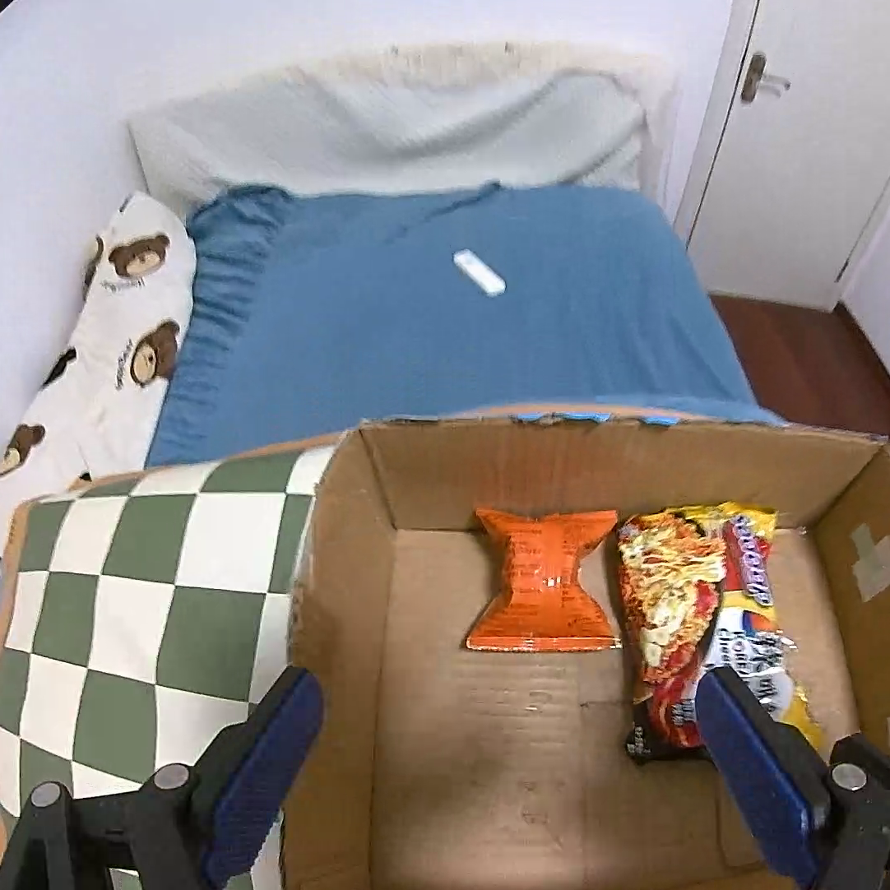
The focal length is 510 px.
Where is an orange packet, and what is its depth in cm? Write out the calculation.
Location: (542, 610)
Edge pixels: (542, 652), (544, 517)
Span in pixels = sqrt((544 - 542)^2 + (652 - 517)^2) = 135 px
Physical span: about 7.9 cm
Distance = focal length * physical span / span in pixels = 510 * 7.9 / 135 = 29.8 cm
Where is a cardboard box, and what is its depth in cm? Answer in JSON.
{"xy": [473, 818], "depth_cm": 24.5}
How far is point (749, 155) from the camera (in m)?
1.139
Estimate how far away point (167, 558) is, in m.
0.306
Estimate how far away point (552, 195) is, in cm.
114.0
